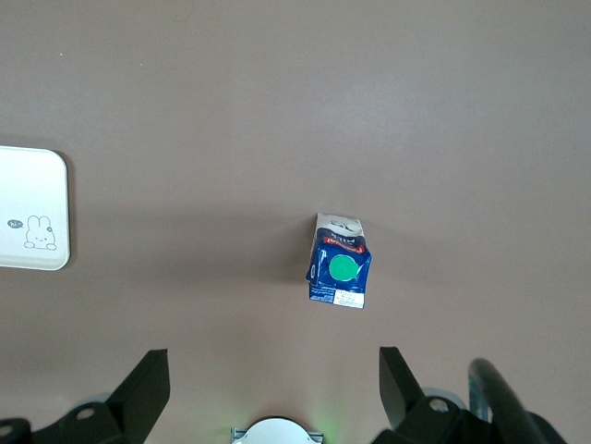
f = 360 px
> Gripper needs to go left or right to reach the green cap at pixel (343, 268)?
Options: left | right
right
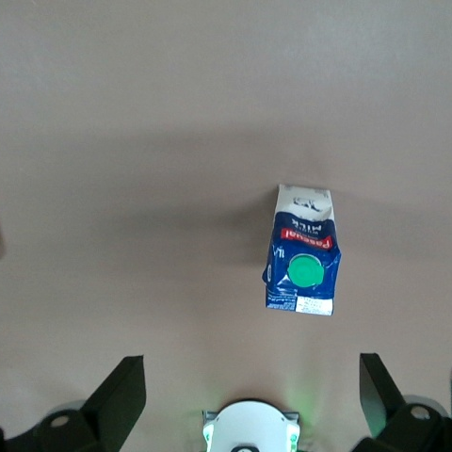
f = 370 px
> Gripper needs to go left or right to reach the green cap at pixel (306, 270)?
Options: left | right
right
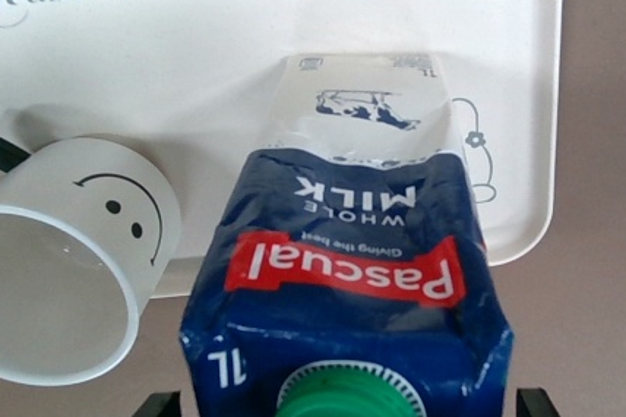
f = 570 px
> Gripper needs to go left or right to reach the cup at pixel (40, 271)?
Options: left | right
left
